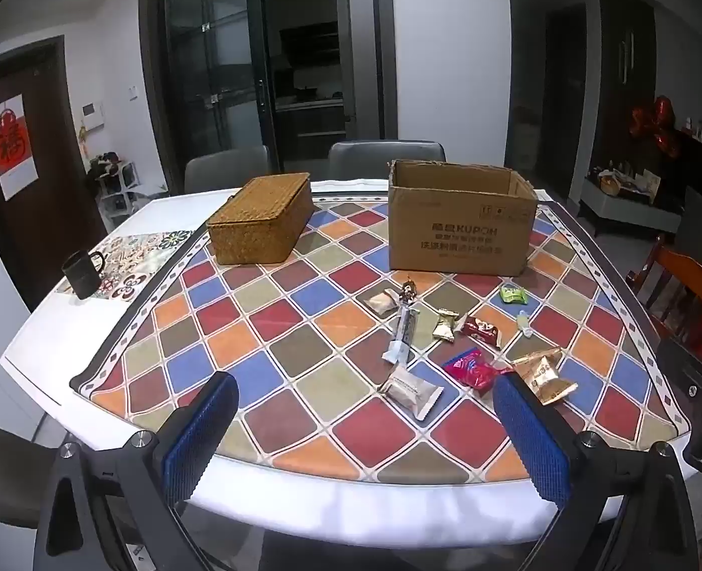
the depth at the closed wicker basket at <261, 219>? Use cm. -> 51.6 cm
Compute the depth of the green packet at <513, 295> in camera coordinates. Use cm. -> 43.1 cm
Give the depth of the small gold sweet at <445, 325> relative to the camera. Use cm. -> 40.0 cm
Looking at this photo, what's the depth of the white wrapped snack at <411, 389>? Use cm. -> 31.1 cm
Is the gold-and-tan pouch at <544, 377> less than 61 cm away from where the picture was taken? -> yes
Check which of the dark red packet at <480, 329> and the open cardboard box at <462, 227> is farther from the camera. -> the open cardboard box
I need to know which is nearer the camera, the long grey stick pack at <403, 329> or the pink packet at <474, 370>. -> the pink packet
